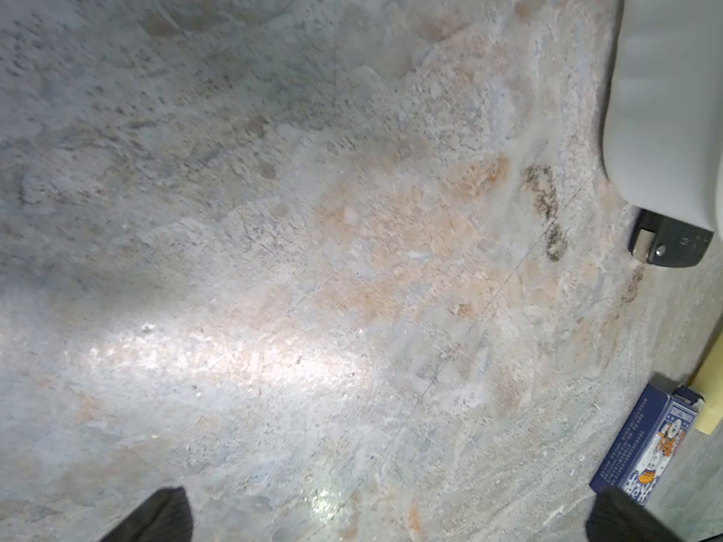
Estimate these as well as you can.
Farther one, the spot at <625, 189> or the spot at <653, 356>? the spot at <653, 356>
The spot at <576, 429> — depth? about 0.275 m
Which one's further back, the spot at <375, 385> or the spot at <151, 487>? the spot at <375, 385>
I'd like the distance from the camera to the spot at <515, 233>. about 0.193 m
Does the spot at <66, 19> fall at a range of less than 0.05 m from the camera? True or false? false
